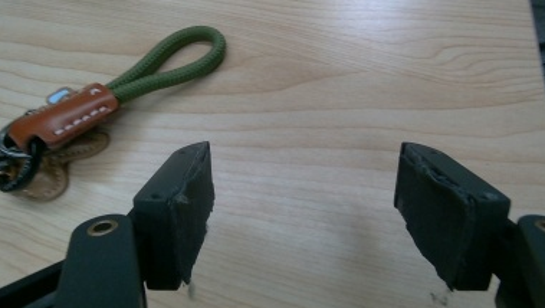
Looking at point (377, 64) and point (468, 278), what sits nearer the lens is point (468, 278).
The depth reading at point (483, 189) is 68 mm.
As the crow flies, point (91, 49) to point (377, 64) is 156 mm.
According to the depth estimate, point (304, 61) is 163 mm from the camera.
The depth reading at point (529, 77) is 153 mm.
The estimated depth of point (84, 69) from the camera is 167 mm.
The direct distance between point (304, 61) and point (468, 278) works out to 124 mm.
